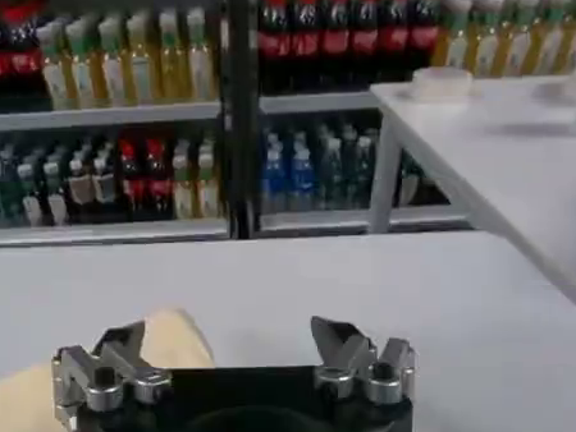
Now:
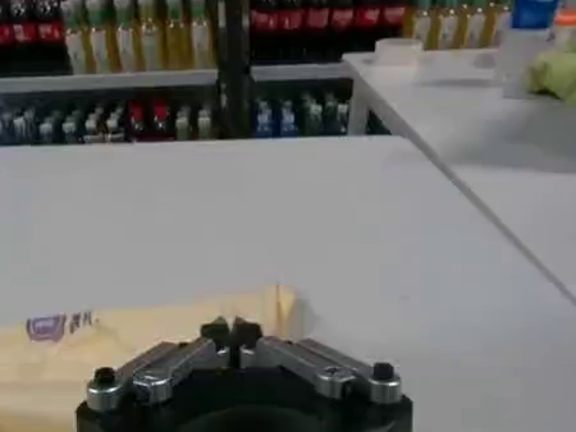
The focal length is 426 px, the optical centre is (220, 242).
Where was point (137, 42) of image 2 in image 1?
[127, 72]
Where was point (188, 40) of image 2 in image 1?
[186, 68]
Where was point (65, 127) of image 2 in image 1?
[47, 168]
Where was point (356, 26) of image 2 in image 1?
[381, 50]
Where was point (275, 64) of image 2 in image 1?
[288, 94]
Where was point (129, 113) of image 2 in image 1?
[119, 151]
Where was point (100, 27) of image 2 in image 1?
[83, 56]
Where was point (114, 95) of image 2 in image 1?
[103, 130]
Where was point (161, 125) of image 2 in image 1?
[156, 165]
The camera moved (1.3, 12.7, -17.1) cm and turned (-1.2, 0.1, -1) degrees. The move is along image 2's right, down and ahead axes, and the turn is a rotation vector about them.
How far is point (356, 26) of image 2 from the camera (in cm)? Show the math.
Match in image 1: (381, 50)
Lens distortion: small
Corrected for the turn = (381, 50) rotated by (1.2, -0.1, 1) degrees = (385, 42)
Shift in x = 385 - 356 = 29 px
Pixels from centre = 385 - 220 = 165 px
Depth = (focal length * move right - pixels from centre * move ahead) / shift = (426 * 1.3 - 165 * (-17.1)) / 29 = (553.8 - (-2821.5)) / 29 = 3375.3 / 29 = 116.4 cm
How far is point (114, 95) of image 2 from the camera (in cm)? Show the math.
Match in image 1: (103, 130)
Lens distortion: small
Corrected for the turn = (103, 130) rotated by (1.2, -0.1, 1) degrees = (104, 118)
Shift in y = 118 - 95 = 23 px
Pixels from centre = 118 - 242 = -124 px
Depth = (focal length * move down - pixels from centre * move ahead) / shift = (426 * 12.7 - (-124) * (-17.1)) / 23 = (5410.2 - 2120.4) / 23 = 3289.8 / 23 = 143.0 cm
